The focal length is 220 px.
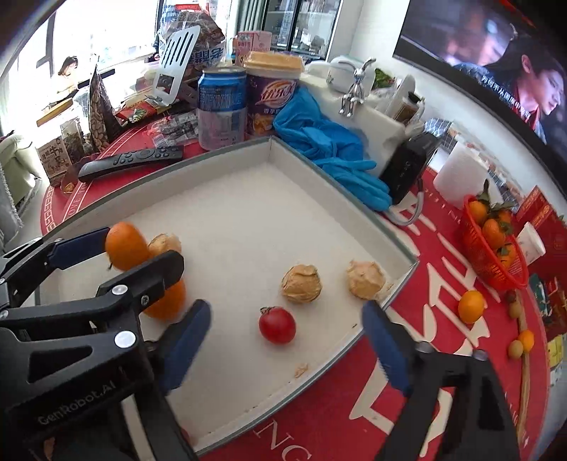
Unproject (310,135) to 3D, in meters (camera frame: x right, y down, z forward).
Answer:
(0.030, -0.125, 0.234)

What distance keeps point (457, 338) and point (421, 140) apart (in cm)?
23.6

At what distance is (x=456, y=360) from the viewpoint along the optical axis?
0.193 ft

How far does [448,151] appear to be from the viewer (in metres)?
1.03

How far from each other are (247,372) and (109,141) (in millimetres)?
438

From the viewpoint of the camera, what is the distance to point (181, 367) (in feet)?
0.21

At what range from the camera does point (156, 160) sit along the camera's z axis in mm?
223

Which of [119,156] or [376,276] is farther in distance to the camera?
[119,156]

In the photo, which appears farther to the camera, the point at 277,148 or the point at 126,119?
the point at 126,119

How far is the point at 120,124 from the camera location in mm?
294

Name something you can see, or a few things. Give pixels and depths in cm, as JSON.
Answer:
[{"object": "husked fruits", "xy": [301, 283], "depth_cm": 14.5}, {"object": "tomato", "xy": [277, 325], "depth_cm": 12.9}]

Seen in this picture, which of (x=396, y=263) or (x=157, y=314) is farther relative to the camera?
(x=396, y=263)

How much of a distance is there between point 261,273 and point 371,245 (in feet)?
0.34

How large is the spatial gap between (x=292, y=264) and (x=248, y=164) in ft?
0.45

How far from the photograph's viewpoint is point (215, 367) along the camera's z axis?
0.396ft

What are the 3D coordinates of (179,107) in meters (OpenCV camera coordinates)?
(-0.206, -0.262, 0.330)

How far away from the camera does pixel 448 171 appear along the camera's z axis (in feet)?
0.97

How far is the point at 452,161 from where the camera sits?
282mm
